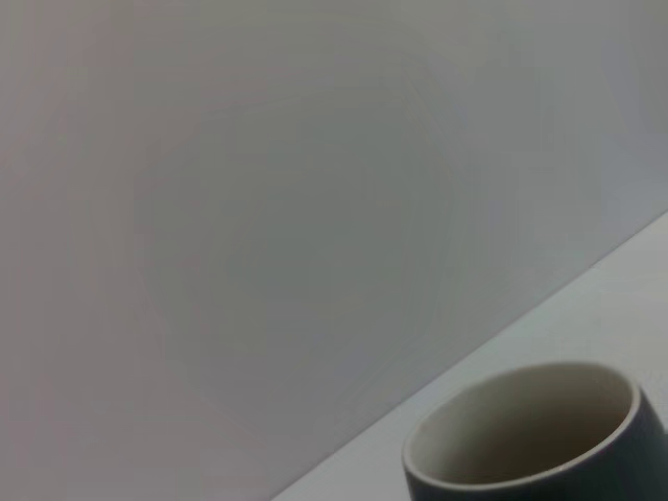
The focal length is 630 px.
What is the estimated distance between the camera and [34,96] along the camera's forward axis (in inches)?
14.43

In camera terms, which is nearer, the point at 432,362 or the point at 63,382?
the point at 63,382

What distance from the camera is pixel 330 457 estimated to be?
48.8cm

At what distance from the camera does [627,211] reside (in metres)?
0.678

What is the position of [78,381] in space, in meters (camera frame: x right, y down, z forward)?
(-0.147, 0.076, 0.381)

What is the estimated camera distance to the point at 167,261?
41.2 centimetres

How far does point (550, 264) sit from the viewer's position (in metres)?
0.617

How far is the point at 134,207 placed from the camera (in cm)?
39.9

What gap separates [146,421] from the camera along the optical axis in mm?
405

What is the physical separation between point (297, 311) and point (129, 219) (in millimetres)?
139

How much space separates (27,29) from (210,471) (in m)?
0.296

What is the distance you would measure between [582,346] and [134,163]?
361 millimetres

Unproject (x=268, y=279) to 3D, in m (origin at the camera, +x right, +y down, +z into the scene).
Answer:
(-0.042, 0.019, 0.454)

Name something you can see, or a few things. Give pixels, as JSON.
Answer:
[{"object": "grey cup", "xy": [532, 444]}]

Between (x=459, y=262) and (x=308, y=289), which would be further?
(x=459, y=262)

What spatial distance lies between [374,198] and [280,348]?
14.0cm

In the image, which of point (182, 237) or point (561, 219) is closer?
point (182, 237)

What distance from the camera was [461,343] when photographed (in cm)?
55.9
